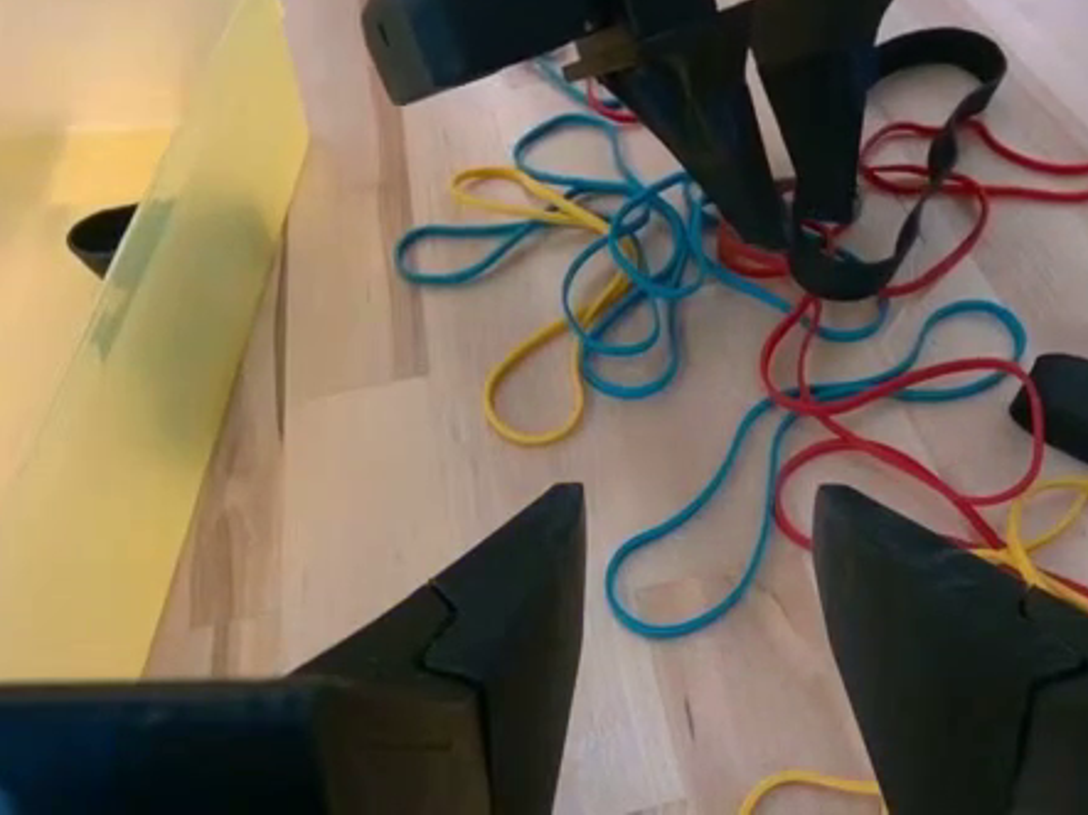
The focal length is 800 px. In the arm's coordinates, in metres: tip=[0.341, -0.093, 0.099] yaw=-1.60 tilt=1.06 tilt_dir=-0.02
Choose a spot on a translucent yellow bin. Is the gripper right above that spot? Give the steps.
Translucent yellow bin: pixel (67, 77)
Spot straight below the gripper: (683, 730)
Error right in the picture ≈ -0.227 m
Error up in the picture ≈ 0.226 m
Picture right, in the arm's axes = (cos(yaw), sin(yaw)) = (cos(-1.60), sin(-1.60)) = (-0.029, -1.000)
Picture up, in the arm's axes = (-sin(yaw), cos(yaw)) = (1.000, -0.029)
Move = error right * picture right + error up * picture up = -0.227 * (-0.029, -1.000) + 0.226 * (1.000, -0.029) = (0.233, 0.220) m
Goal = tip + move = (0.341, -0.093) + (0.233, 0.220) = (0.574, 0.127) m
Distance to move = sqrt(0.233^2 + 0.220^2) = 0.320 m
Lined up (within 0.02 m)? 0.320 >= 0.02, so no
